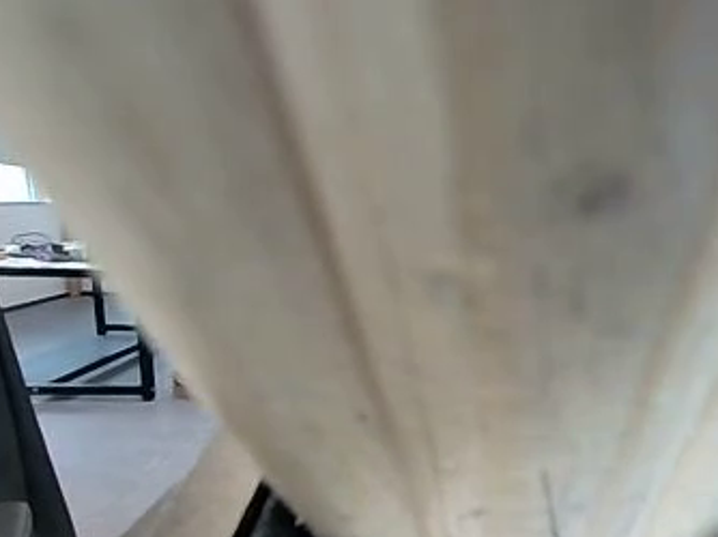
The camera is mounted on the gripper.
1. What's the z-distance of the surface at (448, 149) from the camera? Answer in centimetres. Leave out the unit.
4.1
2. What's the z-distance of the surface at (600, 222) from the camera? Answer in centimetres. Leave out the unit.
4.1
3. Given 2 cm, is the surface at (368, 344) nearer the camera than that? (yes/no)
no
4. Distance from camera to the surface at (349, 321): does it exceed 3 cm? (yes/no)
yes
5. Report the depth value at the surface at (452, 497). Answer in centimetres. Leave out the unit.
5.9
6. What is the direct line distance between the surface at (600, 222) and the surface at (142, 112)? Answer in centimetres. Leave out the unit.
2.9
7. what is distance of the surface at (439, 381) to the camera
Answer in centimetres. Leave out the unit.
5.2
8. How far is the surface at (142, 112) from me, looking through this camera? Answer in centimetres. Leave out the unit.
4.4
